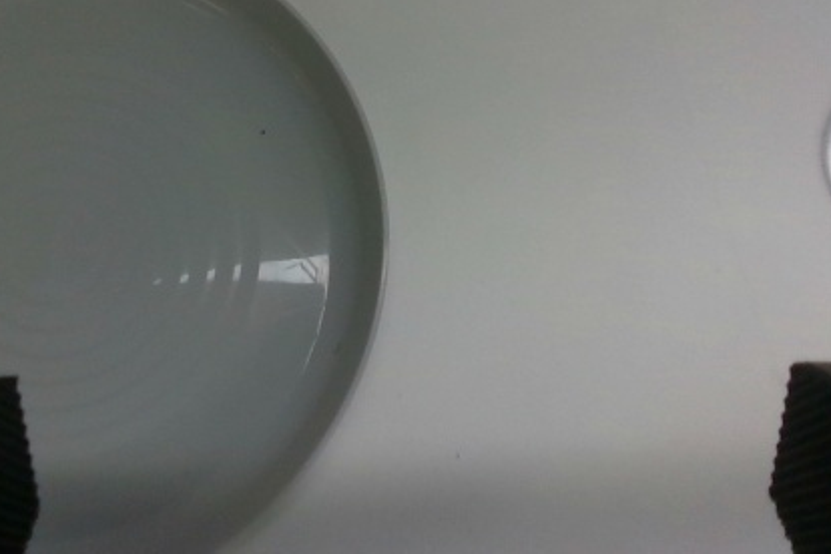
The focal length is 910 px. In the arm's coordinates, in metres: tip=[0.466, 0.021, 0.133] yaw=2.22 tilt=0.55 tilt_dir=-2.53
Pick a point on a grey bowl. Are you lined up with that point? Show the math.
Grey bowl: at (35, 213)
Going straight down, the gripper lands at: (390, 403)
Offset right in the picture ≈ -0.101 m
Offset up in the picture ≈ 0.051 m
Picture right, in the arm's axes = (cos(yaw), sin(yaw)) = (cos(2.22), sin(2.22)) = (-0.605, 0.797)
Picture up, in the arm's axes = (-sin(yaw), cos(yaw)) = (-0.797, -0.605)
Move = offset right × picture right + offset up × picture up = -0.101 × (-0.605, 0.797) + 0.051 × (-0.797, -0.605) = (0.020, -0.111) m
New position = tip + move = (0.466, 0.021) + (0.020, -0.111) = (0.486, -0.090) m
Distance to move = √(0.020² + (-0.111)²) = 0.113 m
Lined up (within 0.02 m)? 0.113 ≥ 0.02, so no
